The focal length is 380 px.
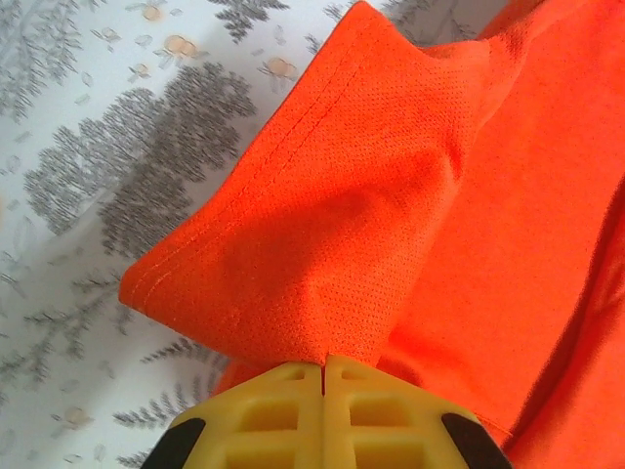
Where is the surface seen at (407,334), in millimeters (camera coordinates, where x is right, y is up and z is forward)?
(49, -53, 202)

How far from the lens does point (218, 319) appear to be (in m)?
0.103

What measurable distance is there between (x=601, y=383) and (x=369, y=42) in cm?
20.4

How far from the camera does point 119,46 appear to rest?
21.5 cm

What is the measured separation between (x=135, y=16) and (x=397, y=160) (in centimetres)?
18.9

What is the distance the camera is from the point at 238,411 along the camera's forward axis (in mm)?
68

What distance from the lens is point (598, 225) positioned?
219 millimetres

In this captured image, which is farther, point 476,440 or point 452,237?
point 452,237

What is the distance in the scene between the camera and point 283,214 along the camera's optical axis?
12.1cm

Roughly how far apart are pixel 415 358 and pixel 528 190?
11.8 centimetres

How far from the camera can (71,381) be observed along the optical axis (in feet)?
0.610

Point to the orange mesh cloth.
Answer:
(323, 244)

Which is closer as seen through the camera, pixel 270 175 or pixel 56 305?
pixel 270 175

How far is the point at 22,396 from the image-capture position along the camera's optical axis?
18.3 centimetres

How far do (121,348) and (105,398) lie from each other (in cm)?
2.5

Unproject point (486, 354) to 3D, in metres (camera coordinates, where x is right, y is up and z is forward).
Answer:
(0.092, -0.064, 0.203)

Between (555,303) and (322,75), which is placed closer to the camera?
(322,75)

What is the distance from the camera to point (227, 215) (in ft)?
0.380
